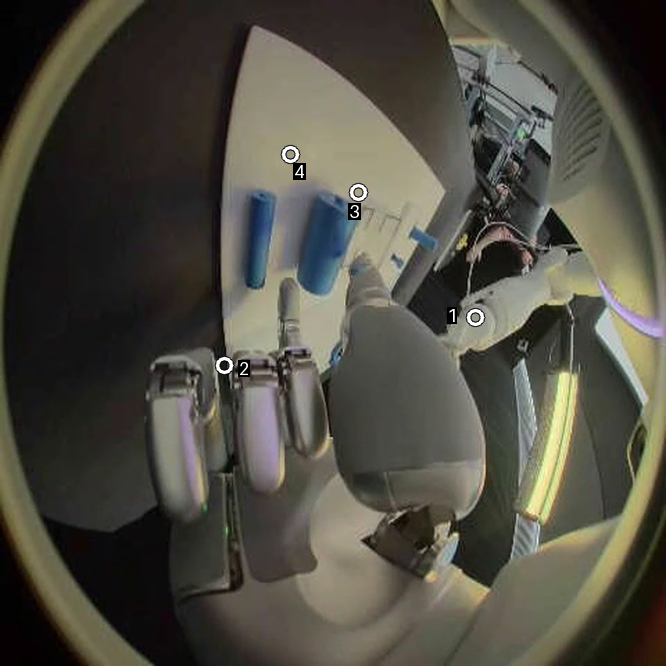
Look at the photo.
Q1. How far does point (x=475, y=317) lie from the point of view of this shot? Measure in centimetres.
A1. 35.7cm

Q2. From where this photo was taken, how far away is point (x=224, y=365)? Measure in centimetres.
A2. 16.4cm

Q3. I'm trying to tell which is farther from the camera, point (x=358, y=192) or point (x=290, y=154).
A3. point (x=358, y=192)

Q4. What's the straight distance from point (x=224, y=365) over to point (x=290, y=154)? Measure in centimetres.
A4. 15.4cm

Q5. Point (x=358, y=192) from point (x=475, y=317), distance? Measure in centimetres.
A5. 38.9cm

